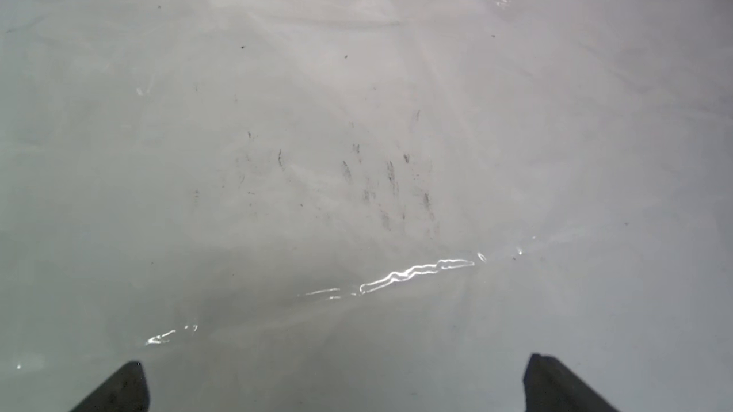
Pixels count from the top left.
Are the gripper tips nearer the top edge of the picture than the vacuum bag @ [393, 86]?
no

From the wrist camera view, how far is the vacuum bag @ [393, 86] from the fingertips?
192 mm

